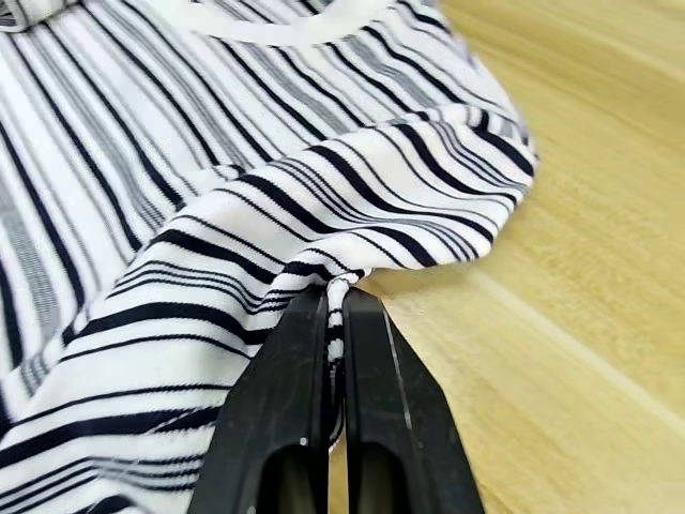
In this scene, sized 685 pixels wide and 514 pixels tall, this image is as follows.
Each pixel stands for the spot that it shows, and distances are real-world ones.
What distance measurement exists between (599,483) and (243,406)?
0.341 ft

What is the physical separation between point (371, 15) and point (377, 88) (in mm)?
47

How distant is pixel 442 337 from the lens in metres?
0.101

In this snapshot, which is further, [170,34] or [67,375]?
[170,34]

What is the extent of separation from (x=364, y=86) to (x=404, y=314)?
10.1cm

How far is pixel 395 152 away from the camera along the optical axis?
0.370ft

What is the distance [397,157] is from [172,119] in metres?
0.094

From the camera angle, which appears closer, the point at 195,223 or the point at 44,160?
the point at 195,223

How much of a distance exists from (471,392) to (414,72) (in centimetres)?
13.0

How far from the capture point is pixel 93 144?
129 millimetres

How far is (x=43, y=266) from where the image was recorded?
107 millimetres

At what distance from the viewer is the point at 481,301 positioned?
0.106 m

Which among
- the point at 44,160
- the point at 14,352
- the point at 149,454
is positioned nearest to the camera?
the point at 149,454

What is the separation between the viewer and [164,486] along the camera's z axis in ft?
0.233

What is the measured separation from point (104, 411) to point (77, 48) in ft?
0.564

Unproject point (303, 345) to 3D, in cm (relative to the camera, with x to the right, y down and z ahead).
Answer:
(-0.8, 1.5, 6.8)

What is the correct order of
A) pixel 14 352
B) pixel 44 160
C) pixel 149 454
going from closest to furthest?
pixel 149 454
pixel 14 352
pixel 44 160

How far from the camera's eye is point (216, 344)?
85 millimetres

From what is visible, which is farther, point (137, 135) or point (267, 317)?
point (137, 135)

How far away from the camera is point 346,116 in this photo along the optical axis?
133mm

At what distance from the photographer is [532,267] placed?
0.111m

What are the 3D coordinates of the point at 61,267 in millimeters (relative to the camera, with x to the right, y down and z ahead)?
(-93, -3, 108)

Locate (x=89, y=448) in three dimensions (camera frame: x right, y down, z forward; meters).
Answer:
(-0.058, 0.039, 0.074)
